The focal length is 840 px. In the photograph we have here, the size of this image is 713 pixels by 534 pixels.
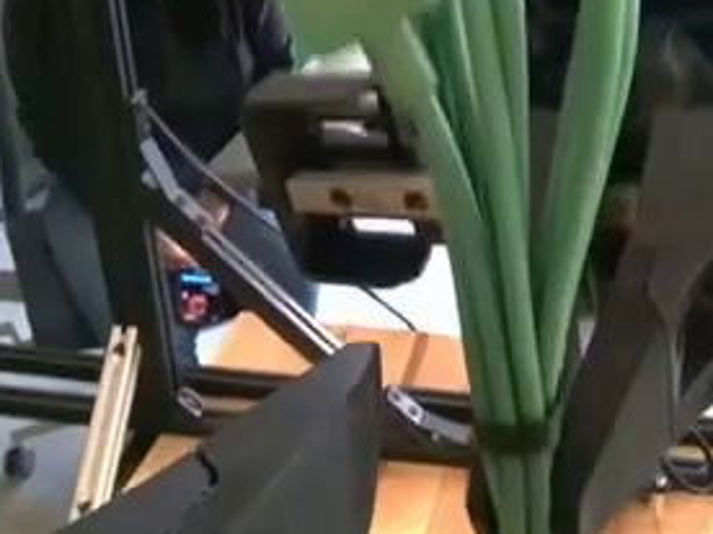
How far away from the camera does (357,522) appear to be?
0.306 ft

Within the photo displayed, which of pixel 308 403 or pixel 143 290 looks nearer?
pixel 308 403

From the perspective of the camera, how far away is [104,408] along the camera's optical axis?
0.68m

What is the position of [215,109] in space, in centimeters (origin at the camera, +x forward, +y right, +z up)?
(137.7, -21.8, 25.3)

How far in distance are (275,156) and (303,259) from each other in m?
0.03

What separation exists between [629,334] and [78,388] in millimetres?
719

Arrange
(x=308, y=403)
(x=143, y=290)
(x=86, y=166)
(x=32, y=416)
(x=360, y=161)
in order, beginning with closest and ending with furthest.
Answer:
(x=308, y=403) → (x=360, y=161) → (x=86, y=166) → (x=143, y=290) → (x=32, y=416)

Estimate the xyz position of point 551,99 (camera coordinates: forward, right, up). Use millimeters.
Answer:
(164, 40, 34)

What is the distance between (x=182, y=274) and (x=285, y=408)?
616 millimetres

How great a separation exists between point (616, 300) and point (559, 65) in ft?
0.18

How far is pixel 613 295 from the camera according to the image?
0.438ft

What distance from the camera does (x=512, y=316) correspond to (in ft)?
0.33

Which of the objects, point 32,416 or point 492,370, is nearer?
point 492,370

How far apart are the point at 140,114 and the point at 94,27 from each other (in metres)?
0.07

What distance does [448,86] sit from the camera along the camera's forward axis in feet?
0.31

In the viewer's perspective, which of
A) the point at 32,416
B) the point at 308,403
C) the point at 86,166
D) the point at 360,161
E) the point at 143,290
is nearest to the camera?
the point at 308,403

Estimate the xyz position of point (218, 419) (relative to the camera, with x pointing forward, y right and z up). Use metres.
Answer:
(0.733, -0.111, -0.127)

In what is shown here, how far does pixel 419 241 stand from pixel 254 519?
15.3cm

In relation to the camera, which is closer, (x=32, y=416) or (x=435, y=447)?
(x=435, y=447)

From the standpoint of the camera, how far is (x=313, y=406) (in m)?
0.09

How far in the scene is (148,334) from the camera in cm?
69.1

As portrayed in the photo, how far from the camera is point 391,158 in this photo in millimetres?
202

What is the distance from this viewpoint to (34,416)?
30.63 inches
